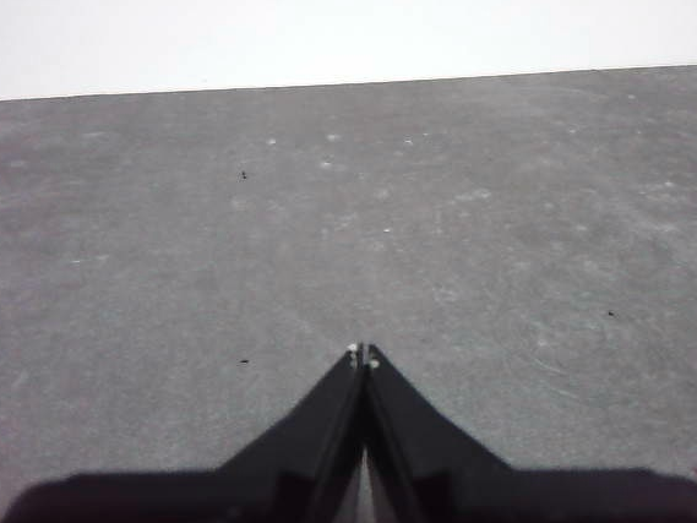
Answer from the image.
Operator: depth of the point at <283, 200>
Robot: Around 468 millimeters.
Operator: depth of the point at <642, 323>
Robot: Around 328 millimeters.
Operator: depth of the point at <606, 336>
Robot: Around 320 millimeters.
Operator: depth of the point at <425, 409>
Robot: Around 98 millimeters.
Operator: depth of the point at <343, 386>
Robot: Around 108 millimeters.
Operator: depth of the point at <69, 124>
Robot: Around 624 millimeters.
